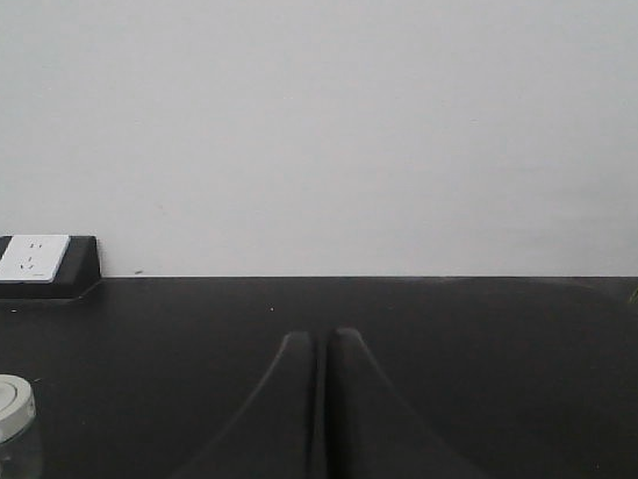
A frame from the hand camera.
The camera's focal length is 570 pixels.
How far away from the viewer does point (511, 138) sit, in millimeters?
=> 834 millimeters from the camera.
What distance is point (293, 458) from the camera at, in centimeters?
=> It's roughly 7.3 centimeters from the lens.
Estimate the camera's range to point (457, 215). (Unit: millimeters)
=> Estimated at 871 millimeters.
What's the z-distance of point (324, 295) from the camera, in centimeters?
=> 81.9 centimeters, roughly.
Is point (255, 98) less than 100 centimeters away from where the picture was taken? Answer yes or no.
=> Yes.
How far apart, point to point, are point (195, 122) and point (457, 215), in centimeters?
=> 41.2 centimeters
